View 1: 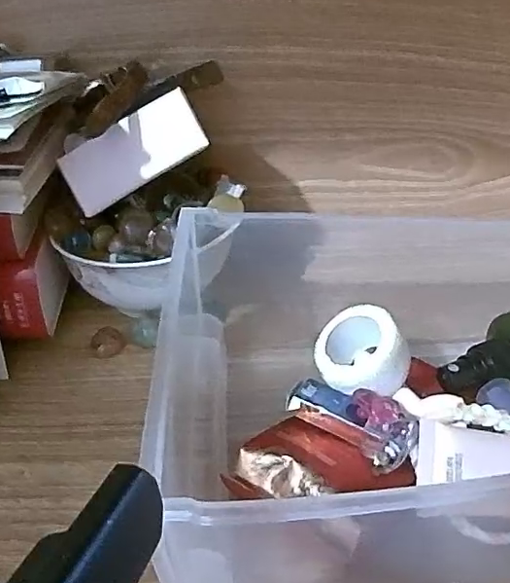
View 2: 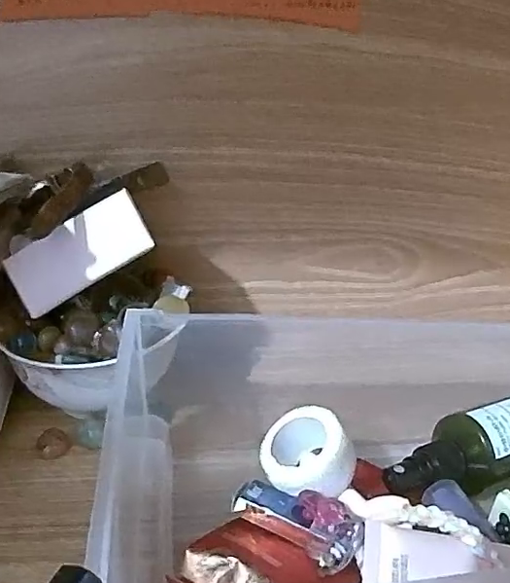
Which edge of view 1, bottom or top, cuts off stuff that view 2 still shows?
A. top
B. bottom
A.

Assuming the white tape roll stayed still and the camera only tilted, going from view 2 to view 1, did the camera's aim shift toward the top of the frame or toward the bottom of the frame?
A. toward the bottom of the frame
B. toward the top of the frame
A.

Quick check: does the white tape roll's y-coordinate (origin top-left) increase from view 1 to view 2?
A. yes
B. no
A.

